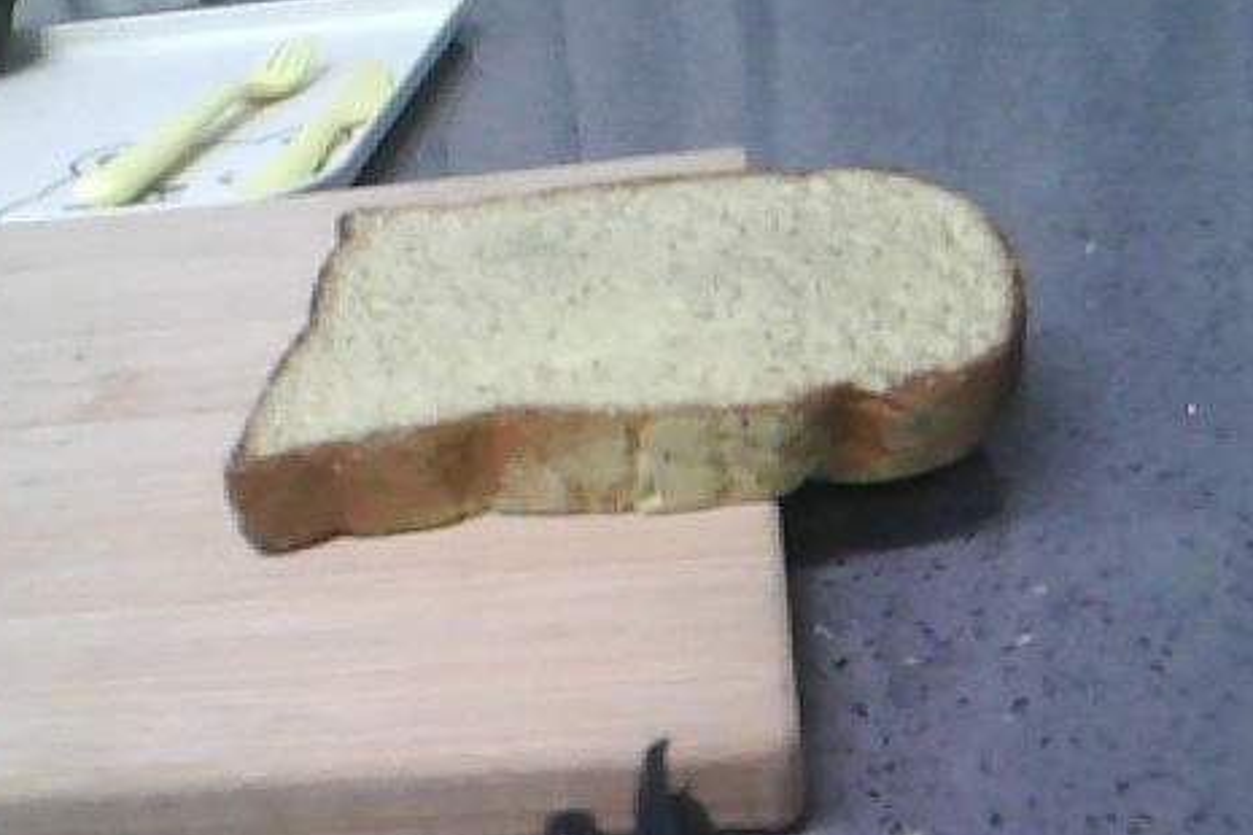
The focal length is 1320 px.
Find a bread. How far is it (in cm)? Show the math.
Pixel: (734, 335)
Opposite edges: (268, 385), (1021, 309)
Size in the image = sqrt((1021 - 268)**2 + (385 - 309)**2) = 757 px
True size ~ 13.8 cm
Depth = focal length * true size / size in the image = 1320 * 13.8 / 757 = 24.1 cm
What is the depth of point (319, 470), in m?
0.23
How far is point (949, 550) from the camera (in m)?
0.24
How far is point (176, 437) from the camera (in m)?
0.27
